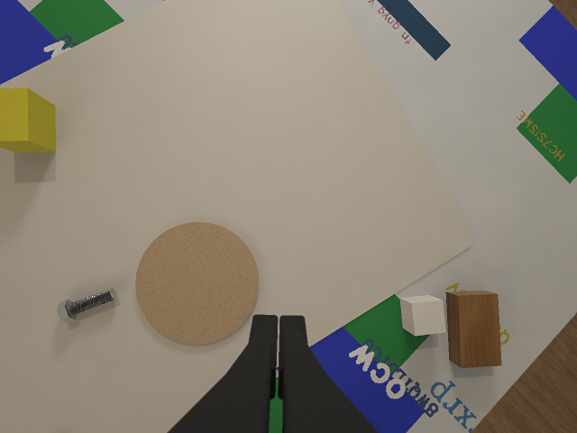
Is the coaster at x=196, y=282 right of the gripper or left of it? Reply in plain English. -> To grasp the coaster at x=196, y=282, the jaws have to slide left.
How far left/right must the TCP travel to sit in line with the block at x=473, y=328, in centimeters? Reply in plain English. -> The lateral offset of the block at x=473, y=328 from the gripper fingertips is 16.0 centimeters right.
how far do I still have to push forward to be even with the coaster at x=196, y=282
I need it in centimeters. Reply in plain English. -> Depth-wise, along the approach, the coaster at x=196, y=282 lies in front of the fingers by 15.8 centimeters.
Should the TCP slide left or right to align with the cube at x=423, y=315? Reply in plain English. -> Relative to the end effector, the cube at x=423, y=315 falls on the right.
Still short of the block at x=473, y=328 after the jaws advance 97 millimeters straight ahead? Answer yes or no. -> yes
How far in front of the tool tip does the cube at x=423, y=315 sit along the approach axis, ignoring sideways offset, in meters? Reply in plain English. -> The cube at x=423, y=315 lies ahead of the gripper tips, along the gripper axis, by 0.144 meters.
